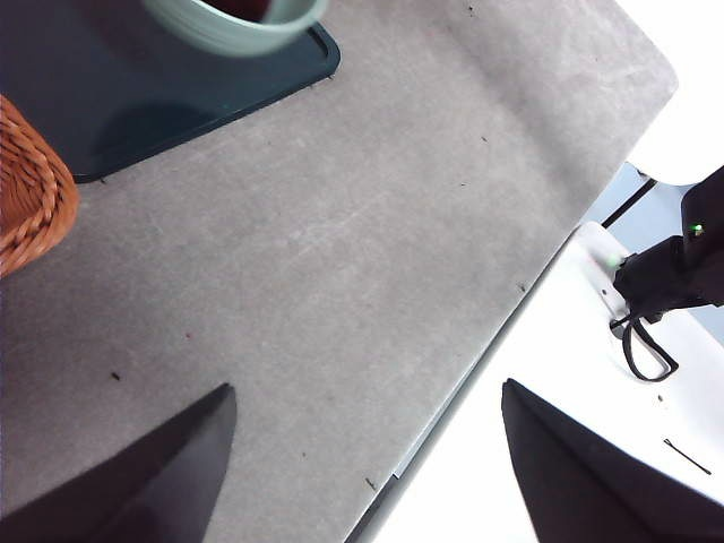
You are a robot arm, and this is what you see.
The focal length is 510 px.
If the gripper were to line up with the wicker basket located at (39, 192), would it shift left or right?
Left.
Which way, up or down in the wrist camera picture, should the jaws move so they point straight at the wicker basket located at (39, 192)?
Up.
Distance from the jaw tips to the wicker basket located at (39, 192) along the approach axis? Round it.
Around 13 cm.
